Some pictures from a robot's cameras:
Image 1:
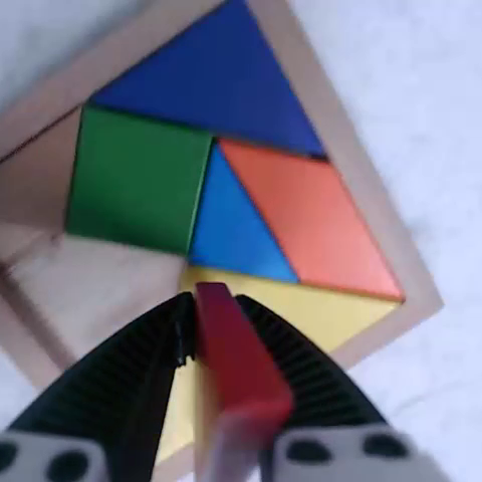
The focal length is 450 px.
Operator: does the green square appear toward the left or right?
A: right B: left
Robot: B
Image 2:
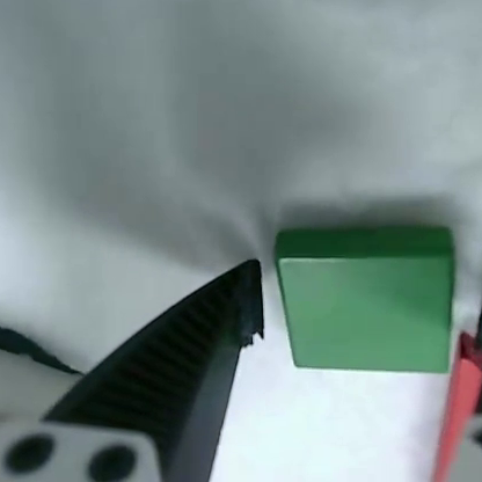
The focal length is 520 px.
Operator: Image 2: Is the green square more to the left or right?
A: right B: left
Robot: A
